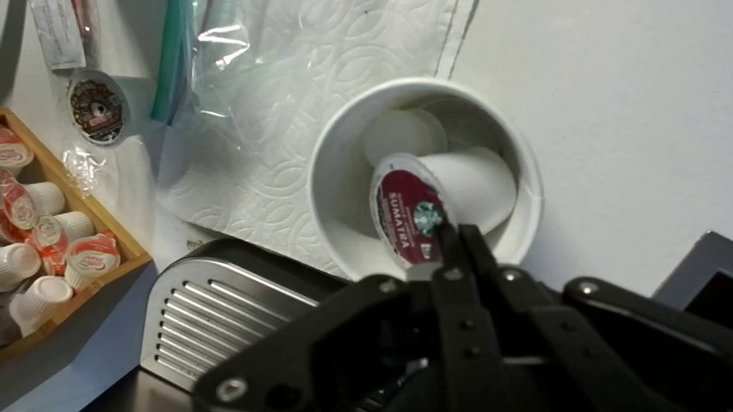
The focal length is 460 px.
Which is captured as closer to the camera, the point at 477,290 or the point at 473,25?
the point at 477,290

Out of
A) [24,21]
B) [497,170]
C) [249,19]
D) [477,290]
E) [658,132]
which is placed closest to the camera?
[477,290]

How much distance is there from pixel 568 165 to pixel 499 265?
16.2cm

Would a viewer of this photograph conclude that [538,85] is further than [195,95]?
No

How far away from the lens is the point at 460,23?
26.3 centimetres

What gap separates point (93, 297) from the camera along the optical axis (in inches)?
13.44

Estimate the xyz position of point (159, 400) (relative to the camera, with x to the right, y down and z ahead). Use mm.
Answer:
(-151, 142, 339)

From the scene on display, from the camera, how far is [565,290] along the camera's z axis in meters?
0.12

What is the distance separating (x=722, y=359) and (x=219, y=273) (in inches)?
11.20

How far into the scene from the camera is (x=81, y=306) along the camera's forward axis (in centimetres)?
33.6

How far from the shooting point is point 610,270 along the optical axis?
0.28 m

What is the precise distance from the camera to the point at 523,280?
125mm

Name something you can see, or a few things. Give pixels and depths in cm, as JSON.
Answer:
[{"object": "Sumatra pod", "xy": [407, 215], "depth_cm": 17.9}]

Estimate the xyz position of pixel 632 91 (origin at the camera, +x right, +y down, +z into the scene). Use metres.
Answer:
(0.143, -0.062, 0.249)

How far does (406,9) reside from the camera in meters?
0.27

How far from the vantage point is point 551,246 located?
28.7cm

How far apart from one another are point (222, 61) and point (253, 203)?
0.10 metres

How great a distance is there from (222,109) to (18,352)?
0.21 meters
